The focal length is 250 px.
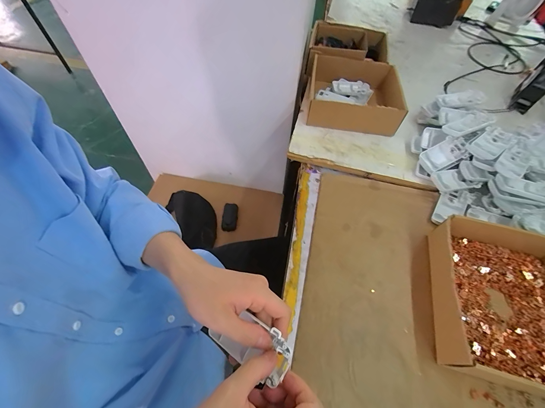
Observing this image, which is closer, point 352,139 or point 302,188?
point 302,188

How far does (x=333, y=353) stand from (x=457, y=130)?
1.565ft

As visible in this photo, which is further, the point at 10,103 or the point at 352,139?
the point at 352,139

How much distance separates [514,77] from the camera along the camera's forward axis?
734 mm

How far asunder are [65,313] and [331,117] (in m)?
0.575

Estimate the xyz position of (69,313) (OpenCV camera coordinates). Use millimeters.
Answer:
(-236, 128, 289)

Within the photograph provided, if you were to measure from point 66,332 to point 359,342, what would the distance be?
37.1 cm

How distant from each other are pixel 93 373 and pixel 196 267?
204 millimetres

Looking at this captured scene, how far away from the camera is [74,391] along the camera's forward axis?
0.947ft

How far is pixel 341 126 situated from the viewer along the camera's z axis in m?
0.588

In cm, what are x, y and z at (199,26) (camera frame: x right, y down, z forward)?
(-16.7, -40.9, 57.2)

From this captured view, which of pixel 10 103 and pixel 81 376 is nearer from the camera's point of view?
pixel 10 103

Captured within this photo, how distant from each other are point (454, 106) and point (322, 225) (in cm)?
40.5

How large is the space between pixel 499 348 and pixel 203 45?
784 mm

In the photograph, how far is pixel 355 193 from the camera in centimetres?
50.6

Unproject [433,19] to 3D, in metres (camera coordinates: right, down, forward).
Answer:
(0.550, -0.629, 0.849)

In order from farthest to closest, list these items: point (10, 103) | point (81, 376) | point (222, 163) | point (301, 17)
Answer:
point (222, 163)
point (301, 17)
point (81, 376)
point (10, 103)

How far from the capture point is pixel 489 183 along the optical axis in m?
0.458

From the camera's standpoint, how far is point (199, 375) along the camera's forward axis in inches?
16.33

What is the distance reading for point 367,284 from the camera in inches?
15.67

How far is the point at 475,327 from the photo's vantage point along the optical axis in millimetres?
341

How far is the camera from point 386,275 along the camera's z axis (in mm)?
407

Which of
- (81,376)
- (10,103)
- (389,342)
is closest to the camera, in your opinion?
(10,103)
